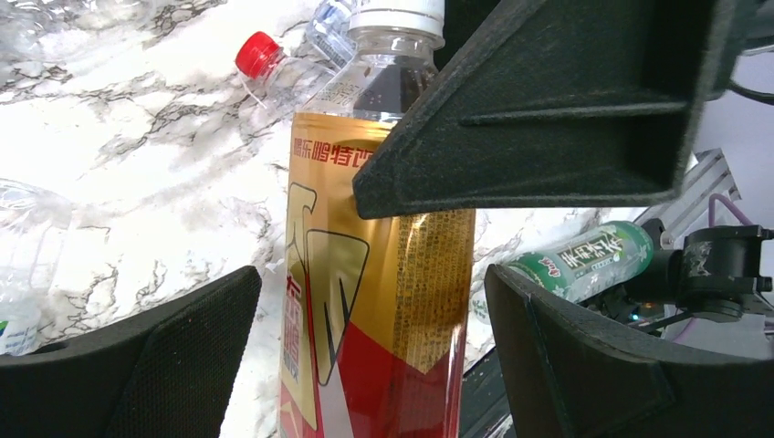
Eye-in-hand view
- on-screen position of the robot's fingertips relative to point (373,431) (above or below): above
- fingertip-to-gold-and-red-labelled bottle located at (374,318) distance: 3.5cm
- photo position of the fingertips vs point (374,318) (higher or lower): higher
